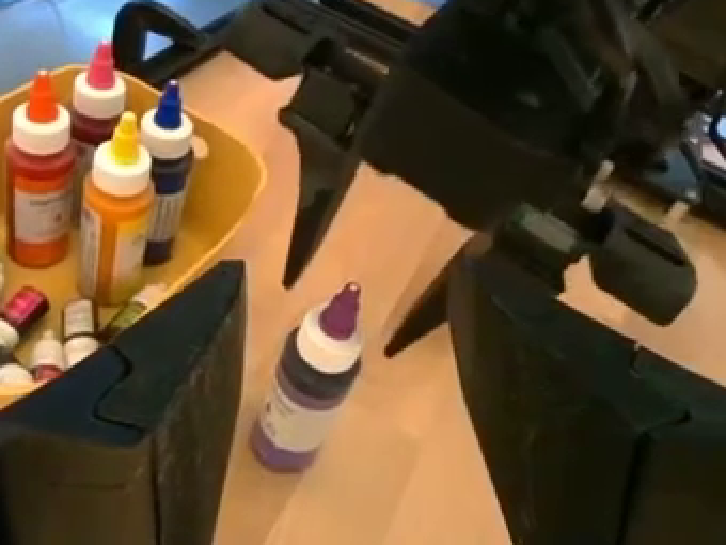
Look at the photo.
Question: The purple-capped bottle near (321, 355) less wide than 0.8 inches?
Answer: No.

